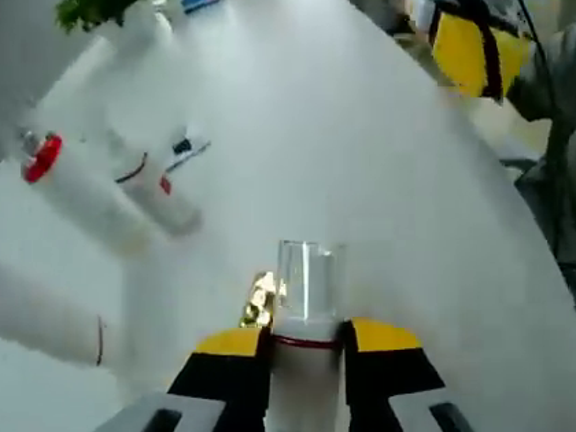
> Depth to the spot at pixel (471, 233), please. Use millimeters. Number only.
185
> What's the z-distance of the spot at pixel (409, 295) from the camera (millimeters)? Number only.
176
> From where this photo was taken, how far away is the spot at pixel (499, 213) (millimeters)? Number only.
185
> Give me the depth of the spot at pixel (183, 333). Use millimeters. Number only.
198
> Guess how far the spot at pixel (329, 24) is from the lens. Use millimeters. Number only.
417
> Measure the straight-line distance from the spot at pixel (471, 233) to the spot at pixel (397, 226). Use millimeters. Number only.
59
